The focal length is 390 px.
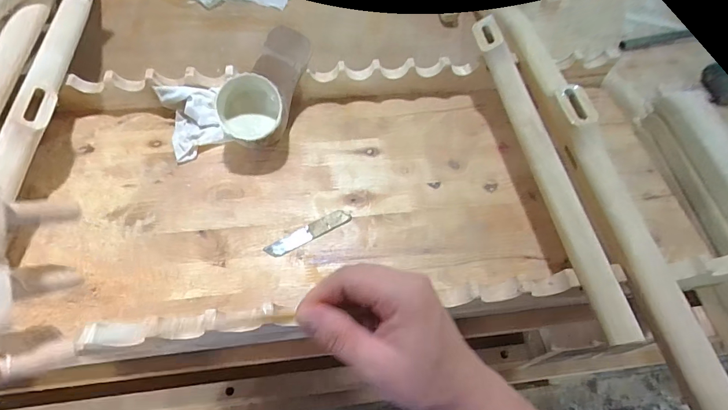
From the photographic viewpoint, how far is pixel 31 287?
17.2 cm

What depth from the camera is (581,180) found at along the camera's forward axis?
437 millimetres

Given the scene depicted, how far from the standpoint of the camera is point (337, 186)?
1.591ft

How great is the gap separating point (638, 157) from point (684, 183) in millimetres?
63

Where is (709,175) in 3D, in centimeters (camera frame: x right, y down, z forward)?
(41.0, -3.5, 46.7)

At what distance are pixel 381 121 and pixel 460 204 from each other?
160 mm

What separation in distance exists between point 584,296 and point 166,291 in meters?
0.421

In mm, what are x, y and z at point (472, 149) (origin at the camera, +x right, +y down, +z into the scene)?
(145, -75, 525)

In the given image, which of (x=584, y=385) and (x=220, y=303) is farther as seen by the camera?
(x=584, y=385)

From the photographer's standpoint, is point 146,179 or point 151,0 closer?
point 146,179

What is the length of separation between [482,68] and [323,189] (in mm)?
283

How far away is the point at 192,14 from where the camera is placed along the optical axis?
69.0 cm

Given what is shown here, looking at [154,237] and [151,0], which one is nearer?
[154,237]

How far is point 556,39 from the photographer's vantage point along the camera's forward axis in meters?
0.839

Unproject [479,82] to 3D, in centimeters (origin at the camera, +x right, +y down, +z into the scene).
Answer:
(16.5, -17.5, 56.2)

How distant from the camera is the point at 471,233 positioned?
1.496 ft

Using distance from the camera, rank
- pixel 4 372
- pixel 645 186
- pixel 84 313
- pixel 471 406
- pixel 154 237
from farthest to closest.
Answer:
pixel 645 186 → pixel 154 237 → pixel 84 313 → pixel 471 406 → pixel 4 372

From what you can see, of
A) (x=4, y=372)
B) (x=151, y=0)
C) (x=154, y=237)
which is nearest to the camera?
(x=4, y=372)

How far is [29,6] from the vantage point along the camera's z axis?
498 mm

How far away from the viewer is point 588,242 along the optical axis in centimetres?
37.9

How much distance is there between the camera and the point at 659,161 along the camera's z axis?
1.781 feet

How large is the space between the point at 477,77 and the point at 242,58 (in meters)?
0.370

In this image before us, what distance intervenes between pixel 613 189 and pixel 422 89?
0.929 feet
